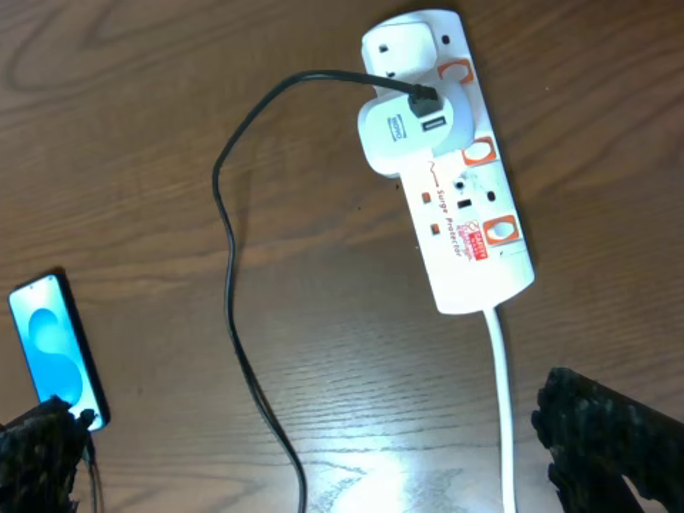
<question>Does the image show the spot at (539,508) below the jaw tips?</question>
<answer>Yes.</answer>
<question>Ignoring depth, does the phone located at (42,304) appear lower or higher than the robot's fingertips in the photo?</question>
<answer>Higher.</answer>
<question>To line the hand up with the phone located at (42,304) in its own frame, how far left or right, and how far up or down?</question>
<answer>Left: 247 millimetres; down: 163 millimetres.</answer>
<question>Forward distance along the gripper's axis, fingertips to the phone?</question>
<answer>320 millimetres.</answer>
